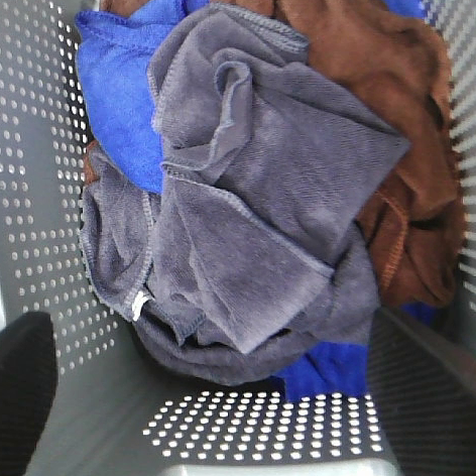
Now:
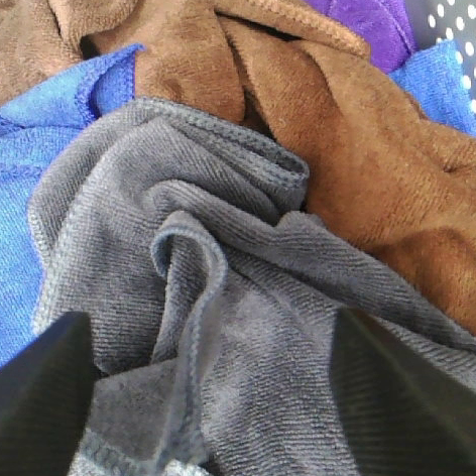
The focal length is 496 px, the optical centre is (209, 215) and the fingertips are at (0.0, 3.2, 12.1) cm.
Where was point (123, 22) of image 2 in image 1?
out of view
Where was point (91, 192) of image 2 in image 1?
[183, 51]
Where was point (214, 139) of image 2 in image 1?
[253, 25]
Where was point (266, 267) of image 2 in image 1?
[278, 94]
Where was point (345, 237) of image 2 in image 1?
[326, 78]
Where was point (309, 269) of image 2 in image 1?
[301, 92]
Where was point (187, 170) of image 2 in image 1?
[236, 42]
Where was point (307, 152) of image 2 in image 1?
[309, 33]
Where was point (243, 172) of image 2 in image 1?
[269, 43]
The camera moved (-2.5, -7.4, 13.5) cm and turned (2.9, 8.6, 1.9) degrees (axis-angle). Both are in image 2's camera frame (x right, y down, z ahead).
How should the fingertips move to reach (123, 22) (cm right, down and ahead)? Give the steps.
Same point in image 1: out of view, so can't triangulate
Depth: about 19.1 cm
Right of the camera = (x - centre x) * depth / focal length = (123 - 209) * 19.1 / 496 = -3.3 cm
Down from the camera = (y - centre y) * depth / focal length = (22 - 215) * 19.1 / 496 = -7.4 cm
Offset = (right, down, depth) - fingertips = (-3.3, -7.4, 19.1) - (0.0, 3.2, 12.1) = (-3.3, -10.6, 7.0) cm
Would closing now pinch that exact spot? no
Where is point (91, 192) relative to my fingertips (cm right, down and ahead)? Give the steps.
Same point in image 1: (183, 51)
Lens distortion: small
With the camera's turn undone = (183, 51) rotated by (-2.9, -8.6, -1.9) degrees = (103, 78)
Disparity in y = 78 - 192 = -114 px
Pixels from centre = 78 - 215 = -137 px
Depth = (focal length * move down - pixels from centre * move ahead) / disparity = (496 * (-7.4) - (-137) * 13.5) / (-114) = (-3670.4 - (-1849.5)) / (-114) = -1820.9 / (-114) = 16.0 cm
Right of the camera = (x - centre x) * depth / focal length = (91 - 209) * 16.0 / 496 = -3.8 cm
Down from the camera = (y - centre y) * depth / focal length = (192 - 215) * 16.0 / 496 = -0.7 cm
Offset = (right, down, depth) - fingertips = (-3.8, -0.7, 16.0) - (0.0, 3.2, 12.1) = (-3.8, -3.9, 3.9) cm
Would closing now pinch that exact spot? no
